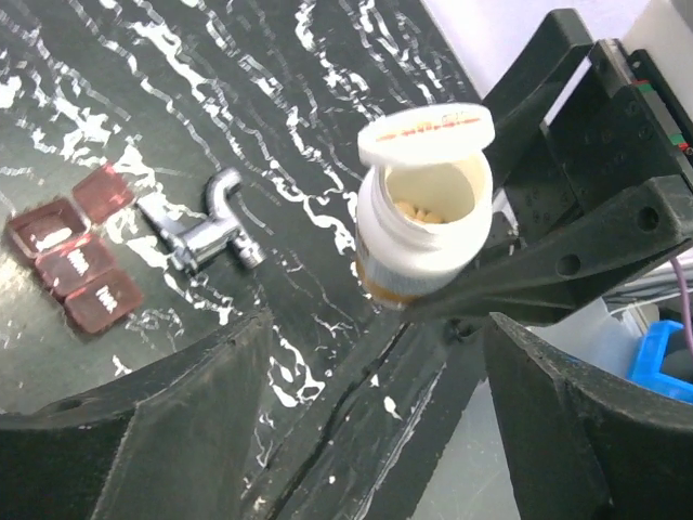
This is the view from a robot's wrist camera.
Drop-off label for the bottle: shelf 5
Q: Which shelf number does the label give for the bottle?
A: Shelf 5
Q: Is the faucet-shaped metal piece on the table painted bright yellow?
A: No, it's shiny silver.
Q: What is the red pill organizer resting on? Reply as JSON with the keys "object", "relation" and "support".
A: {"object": "red pill organizer", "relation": "on", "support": "black and white marbled surface"}
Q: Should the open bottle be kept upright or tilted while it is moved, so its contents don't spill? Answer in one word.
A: Upright
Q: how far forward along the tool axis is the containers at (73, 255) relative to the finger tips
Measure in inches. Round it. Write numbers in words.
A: four inches
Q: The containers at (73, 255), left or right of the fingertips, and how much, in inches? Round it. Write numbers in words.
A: eight inches to the left
